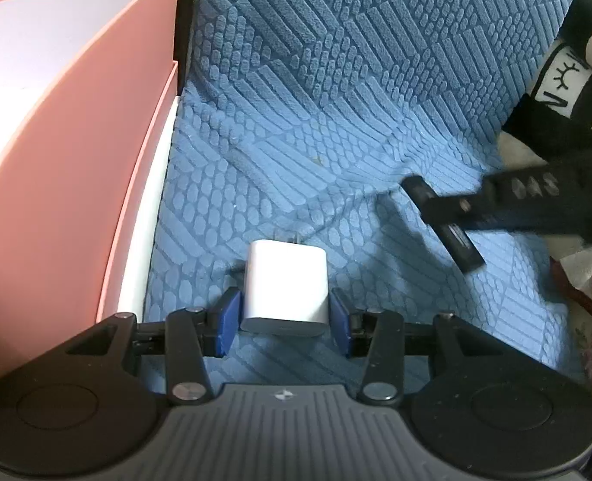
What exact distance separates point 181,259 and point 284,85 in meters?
0.180

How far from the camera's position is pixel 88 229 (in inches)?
4.51

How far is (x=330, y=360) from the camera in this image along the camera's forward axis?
17.8cm

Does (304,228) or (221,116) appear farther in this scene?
(221,116)

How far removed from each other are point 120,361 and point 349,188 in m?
0.213

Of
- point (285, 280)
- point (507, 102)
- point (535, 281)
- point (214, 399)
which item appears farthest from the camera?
point (507, 102)

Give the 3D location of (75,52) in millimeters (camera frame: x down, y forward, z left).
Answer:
(-158, 196, 189)

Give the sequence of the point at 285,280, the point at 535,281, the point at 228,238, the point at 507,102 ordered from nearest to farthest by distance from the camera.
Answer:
the point at 285,280
the point at 228,238
the point at 535,281
the point at 507,102

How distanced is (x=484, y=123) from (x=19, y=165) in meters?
0.420

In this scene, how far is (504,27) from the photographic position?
0.746ft

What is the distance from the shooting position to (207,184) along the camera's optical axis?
0.218 metres

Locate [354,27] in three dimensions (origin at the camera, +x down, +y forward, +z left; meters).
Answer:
(-0.183, 0.235, -0.052)

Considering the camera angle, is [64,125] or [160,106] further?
[160,106]

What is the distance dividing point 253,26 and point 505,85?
282mm

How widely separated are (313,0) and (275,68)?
7.1cm

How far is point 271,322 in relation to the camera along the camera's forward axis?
139 millimetres

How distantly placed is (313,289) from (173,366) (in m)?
0.086

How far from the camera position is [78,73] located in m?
0.079

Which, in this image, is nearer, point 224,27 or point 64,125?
point 64,125

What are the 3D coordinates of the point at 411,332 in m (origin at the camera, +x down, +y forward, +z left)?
(0.029, 0.095, -0.036)

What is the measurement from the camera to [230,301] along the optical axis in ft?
0.413

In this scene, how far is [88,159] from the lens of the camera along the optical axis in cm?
10.5

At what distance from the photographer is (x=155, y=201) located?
0.203m
